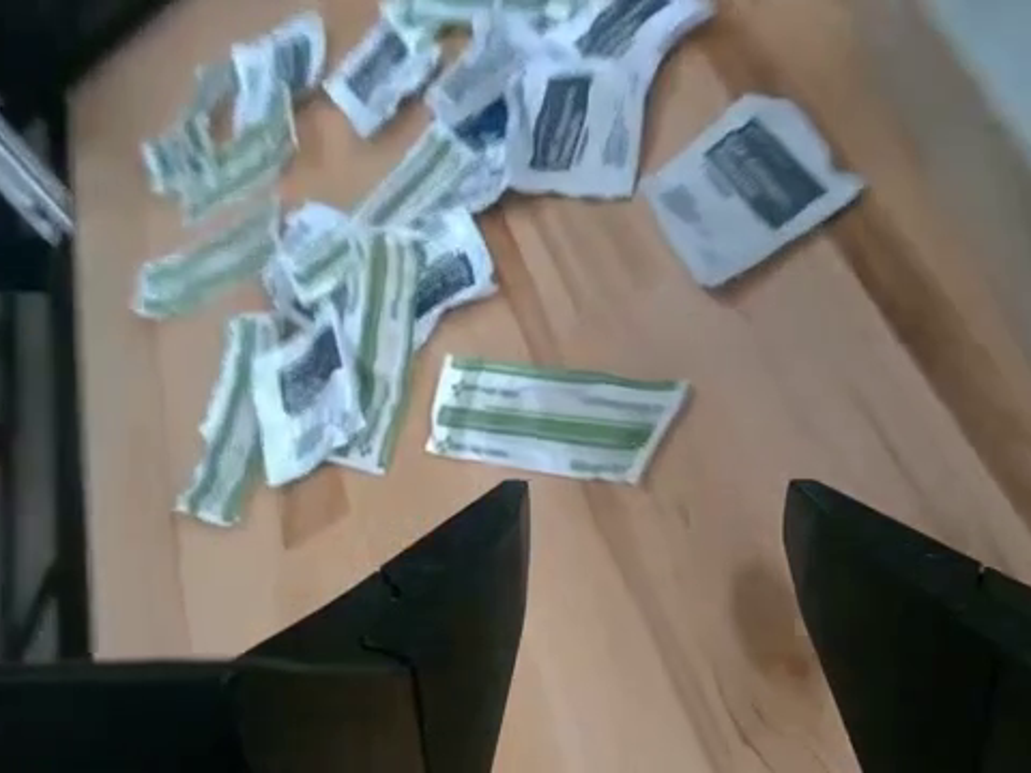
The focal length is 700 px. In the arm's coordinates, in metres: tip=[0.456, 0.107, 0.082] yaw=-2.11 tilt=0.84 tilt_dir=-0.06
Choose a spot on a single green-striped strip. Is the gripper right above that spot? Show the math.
Single green-striped strip: at (555, 426)
Going straight down, the gripper lands at: (792, 560)
Gap right in the image ≈ -0.068 m
Gap up in the image ≈ 0.043 m
Image right, in the arm's axes = (cos(yaw), sin(yaw)) = (cos(-2.11), sin(-2.11)) = (-0.513, -0.858)
Image up, in the arm's axes = (-sin(yaw), cos(yaw)) = (0.858, -0.513)
Move = gap right × image right + gap up × image up = -0.068 × (-0.513, -0.858) + 0.043 × (0.858, -0.513) = (0.072, 0.036) m
New position = tip + move = (0.456, 0.107) + (0.072, 0.036) = (0.528, 0.143) m
Length of the move = √(0.072² + 0.036²) = 0.080 m
Lined up (within 0.02 m)? 0.080 ≥ 0.02, so no
